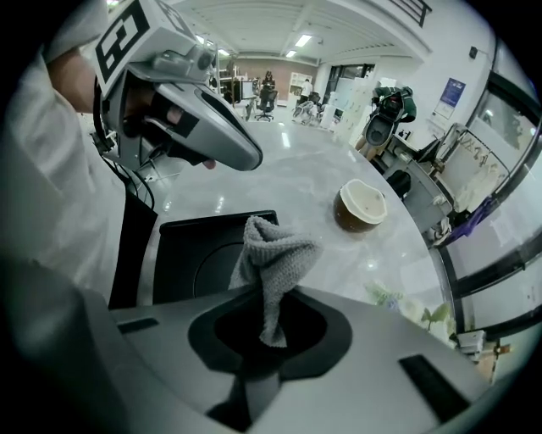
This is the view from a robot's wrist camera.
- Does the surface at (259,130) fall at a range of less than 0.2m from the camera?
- No
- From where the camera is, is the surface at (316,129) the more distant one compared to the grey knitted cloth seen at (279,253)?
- Yes
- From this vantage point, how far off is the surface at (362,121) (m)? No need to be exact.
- About 1.80m.
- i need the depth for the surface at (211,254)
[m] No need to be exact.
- Maybe 0.12m.
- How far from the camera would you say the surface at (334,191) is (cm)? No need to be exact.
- 30cm, roughly.
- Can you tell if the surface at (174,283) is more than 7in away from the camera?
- No
